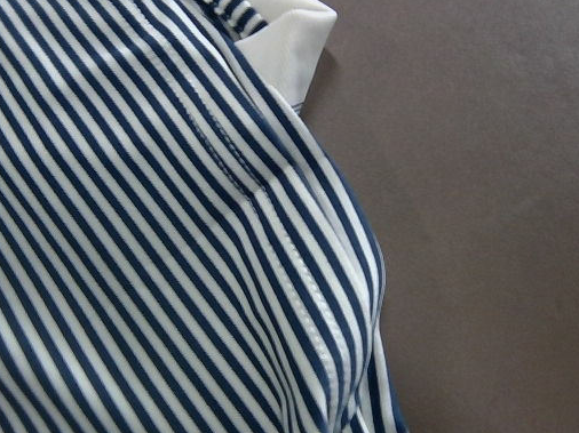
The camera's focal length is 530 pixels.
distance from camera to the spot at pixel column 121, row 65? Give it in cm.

18.2 cm

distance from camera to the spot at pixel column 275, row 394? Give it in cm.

15.8 cm

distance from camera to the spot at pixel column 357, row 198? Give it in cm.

18.6 cm

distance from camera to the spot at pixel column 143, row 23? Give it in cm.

18.6 cm

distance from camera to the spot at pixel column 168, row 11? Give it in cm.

18.8 cm

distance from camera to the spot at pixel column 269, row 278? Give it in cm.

15.9 cm

